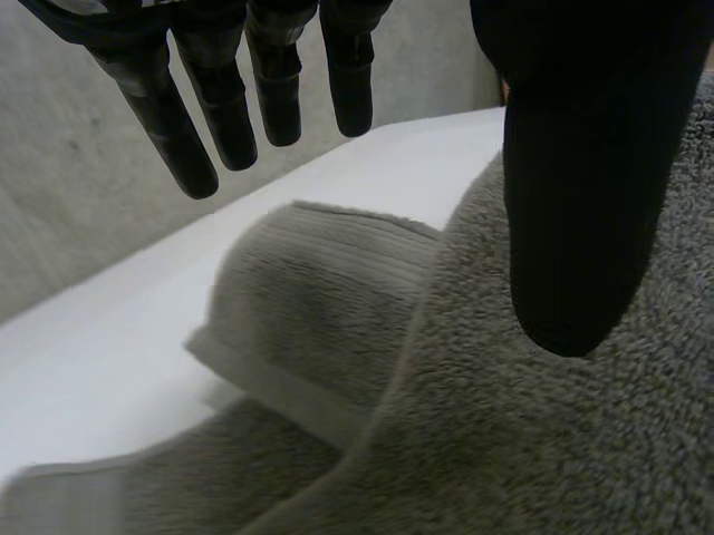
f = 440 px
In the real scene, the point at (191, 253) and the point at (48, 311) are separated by 168 mm, point to point.
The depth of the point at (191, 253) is 519 mm.
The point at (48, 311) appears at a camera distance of 491 mm.
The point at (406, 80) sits 980 mm from the camera.
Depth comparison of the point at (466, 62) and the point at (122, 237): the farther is the point at (466, 62).
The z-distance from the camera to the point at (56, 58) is 512 mm.
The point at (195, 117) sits 635 mm from the camera.
